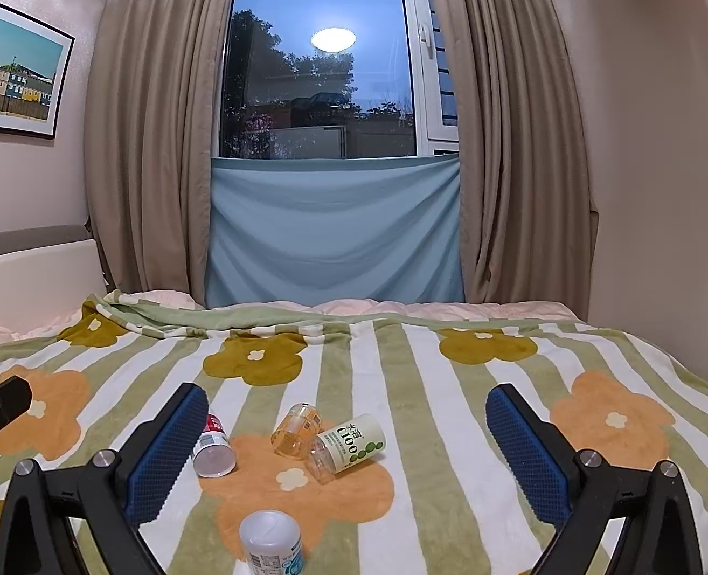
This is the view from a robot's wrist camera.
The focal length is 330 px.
Operator: how much deeper in the frame is the surface at <407, 136> than the amber cup seen at <295, 430>
I need it in metres.
Robot: 0.762
Operator: How much distance lies between the surface at <92, 185> and the surface at <157, 257>, point to point? I need it in metres.
Robot: 0.479
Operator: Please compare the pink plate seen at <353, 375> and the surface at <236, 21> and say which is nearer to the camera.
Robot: no pink plate in view
Operator: Point to a white cup.
Robot: <272, 546>
